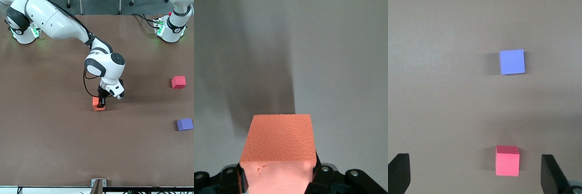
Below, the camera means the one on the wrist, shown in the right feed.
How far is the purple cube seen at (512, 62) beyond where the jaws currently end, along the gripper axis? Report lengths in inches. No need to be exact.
Still 17 inches.

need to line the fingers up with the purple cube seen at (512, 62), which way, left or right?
Right.

